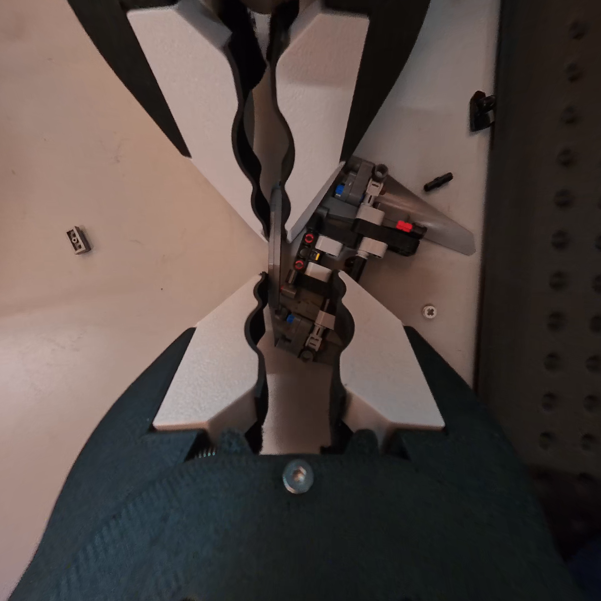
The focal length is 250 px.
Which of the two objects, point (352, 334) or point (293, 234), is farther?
point (293, 234)

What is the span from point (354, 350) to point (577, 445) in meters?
0.158

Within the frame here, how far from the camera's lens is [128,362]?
0.165 metres

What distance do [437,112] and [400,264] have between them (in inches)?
3.75

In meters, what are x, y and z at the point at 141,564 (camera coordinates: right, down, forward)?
(-0.025, 0.041, 0.039)

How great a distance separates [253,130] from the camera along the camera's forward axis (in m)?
0.153

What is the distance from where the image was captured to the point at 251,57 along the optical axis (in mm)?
90

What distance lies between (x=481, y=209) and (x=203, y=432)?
188 millimetres

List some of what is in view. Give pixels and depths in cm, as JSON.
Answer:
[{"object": "screw", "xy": [429, 311], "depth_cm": 16.0}, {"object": "dark perforated panel", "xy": [552, 292], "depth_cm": 13.6}, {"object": "small grey brick", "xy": [79, 239], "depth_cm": 15.8}, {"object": "black pin", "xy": [438, 181], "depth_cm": 15.1}, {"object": "plate", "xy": [276, 247], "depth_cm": 14.4}, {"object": "grey wing", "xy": [432, 224], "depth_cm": 15.5}]

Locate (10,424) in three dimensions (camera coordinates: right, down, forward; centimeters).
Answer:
(-19.3, 8.3, 16.8)

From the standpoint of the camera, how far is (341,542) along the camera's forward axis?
41 millimetres

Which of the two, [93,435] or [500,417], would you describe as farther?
[500,417]

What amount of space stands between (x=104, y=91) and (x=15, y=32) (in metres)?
0.067

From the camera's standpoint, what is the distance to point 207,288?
0.162m

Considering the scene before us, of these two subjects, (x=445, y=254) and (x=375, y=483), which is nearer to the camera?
(x=375, y=483)

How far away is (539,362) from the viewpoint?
13.7cm

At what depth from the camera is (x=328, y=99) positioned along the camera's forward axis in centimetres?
8.1

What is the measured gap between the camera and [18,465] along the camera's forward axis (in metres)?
0.168
